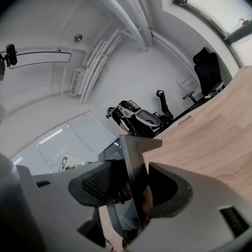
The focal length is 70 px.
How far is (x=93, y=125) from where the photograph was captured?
2.58 m

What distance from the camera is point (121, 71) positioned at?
1994 mm

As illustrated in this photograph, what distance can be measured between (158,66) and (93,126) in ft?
9.08

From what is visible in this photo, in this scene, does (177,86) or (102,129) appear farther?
(102,129)

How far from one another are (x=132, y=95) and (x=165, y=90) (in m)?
0.95

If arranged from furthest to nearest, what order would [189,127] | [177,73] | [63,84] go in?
[63,84]
[177,73]
[189,127]

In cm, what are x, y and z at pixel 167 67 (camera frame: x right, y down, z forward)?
(104.3, -149.8, 146.6)

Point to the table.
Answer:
[225, 128]

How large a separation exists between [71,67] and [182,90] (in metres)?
3.27

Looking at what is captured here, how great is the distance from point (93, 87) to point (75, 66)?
1021mm

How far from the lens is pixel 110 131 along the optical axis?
2903 mm

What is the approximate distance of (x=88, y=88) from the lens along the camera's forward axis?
2261 mm

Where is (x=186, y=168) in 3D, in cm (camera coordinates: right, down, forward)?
(22.4, 15.8, 20.6)

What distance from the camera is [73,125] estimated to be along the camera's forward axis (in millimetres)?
2137

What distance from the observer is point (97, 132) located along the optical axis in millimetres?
2545

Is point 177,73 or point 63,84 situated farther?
point 63,84

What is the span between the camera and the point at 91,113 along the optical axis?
281.2cm

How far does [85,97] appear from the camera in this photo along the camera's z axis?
247.7 cm
